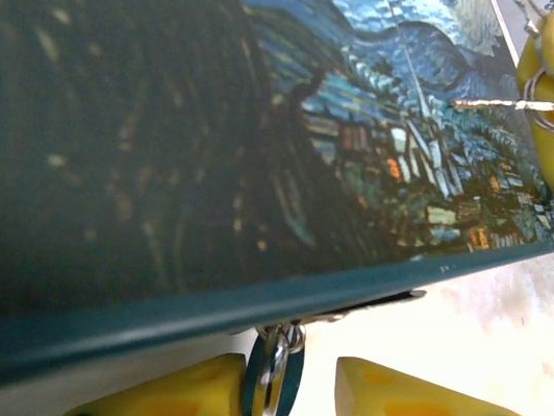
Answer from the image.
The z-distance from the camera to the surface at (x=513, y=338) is 23.7 centimeters.
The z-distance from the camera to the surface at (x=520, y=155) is 9.4 centimeters.
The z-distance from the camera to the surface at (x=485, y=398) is 19.4 centimeters.
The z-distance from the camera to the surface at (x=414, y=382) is 7.5 centimeters.
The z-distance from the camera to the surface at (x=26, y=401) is 8.0 centimeters.
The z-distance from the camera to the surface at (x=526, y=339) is 24.8 centimeters.
